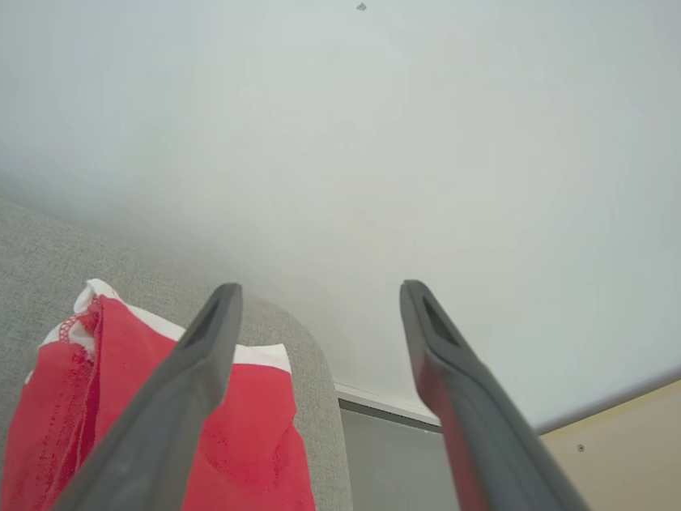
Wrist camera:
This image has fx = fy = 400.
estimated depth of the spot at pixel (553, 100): 352 millimeters
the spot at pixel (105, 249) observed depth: 268 millimeters
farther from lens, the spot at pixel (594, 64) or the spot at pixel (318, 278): the spot at pixel (318, 278)
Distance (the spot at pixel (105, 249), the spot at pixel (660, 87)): 476 millimeters
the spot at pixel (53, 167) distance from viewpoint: 346 millimeters
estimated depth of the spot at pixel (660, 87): 353 millimeters
